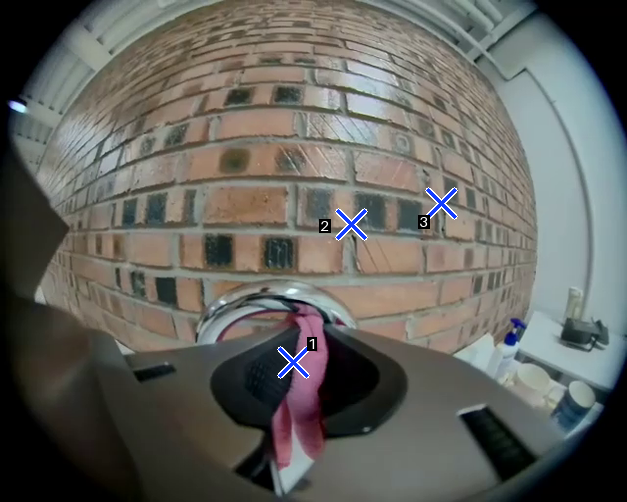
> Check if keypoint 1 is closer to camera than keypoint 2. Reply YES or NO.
YES
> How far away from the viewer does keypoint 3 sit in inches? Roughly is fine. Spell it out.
eight inches
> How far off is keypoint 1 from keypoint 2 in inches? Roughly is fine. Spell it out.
six inches
